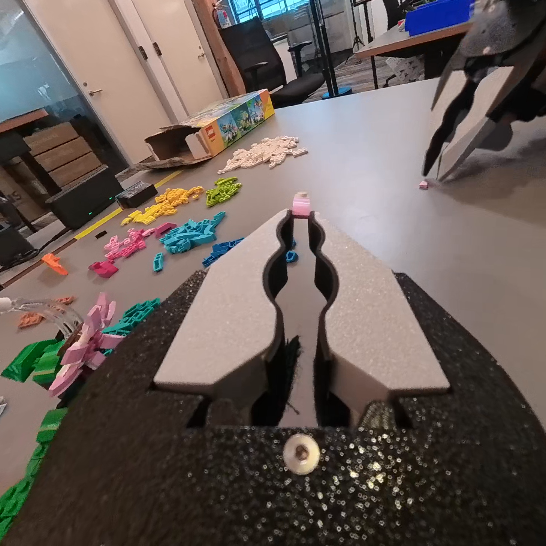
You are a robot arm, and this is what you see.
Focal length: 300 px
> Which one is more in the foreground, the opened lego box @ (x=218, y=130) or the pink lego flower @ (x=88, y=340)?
The pink lego flower
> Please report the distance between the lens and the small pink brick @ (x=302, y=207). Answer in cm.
13.8 centimeters
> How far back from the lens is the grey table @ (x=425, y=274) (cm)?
20.6 centimeters
